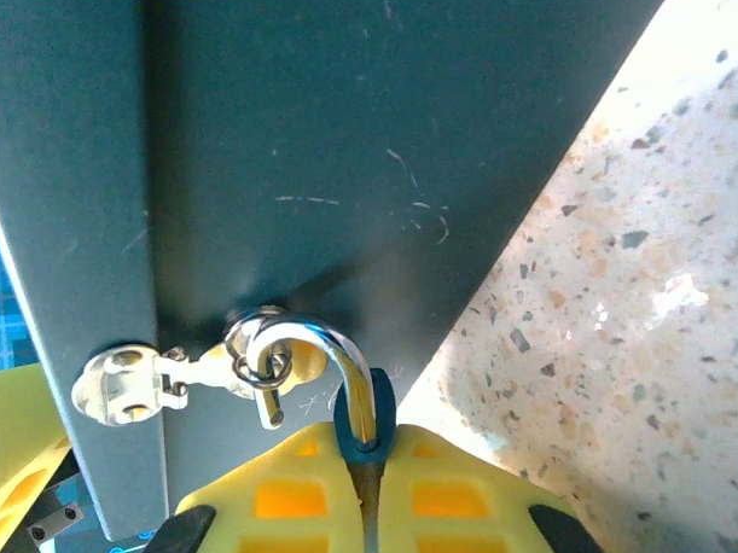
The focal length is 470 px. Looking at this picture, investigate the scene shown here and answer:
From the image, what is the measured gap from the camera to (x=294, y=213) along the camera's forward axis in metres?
0.065

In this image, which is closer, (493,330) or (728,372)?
(728,372)

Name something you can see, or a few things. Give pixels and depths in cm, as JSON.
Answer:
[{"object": "padlock", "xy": [382, 399], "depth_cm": 8.3}, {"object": "dark box", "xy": [338, 128], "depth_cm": 5.8}]

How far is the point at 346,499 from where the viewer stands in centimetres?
6.5

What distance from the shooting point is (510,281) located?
0.086m

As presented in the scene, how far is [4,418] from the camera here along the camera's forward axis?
114 mm

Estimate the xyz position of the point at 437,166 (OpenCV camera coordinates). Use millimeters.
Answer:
(10, -16, 67)

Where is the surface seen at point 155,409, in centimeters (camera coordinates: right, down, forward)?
(-3.6, 2.3, 8.0)

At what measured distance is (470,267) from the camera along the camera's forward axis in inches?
3.44

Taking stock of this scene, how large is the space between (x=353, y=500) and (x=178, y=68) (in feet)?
0.190

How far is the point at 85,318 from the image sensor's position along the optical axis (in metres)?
0.065

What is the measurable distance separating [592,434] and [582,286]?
2.3 centimetres

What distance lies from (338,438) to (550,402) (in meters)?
0.036

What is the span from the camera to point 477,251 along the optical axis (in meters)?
0.084

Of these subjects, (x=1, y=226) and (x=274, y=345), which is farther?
(x=274, y=345)

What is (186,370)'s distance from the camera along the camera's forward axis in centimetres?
7.6

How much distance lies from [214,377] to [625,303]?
6.3cm
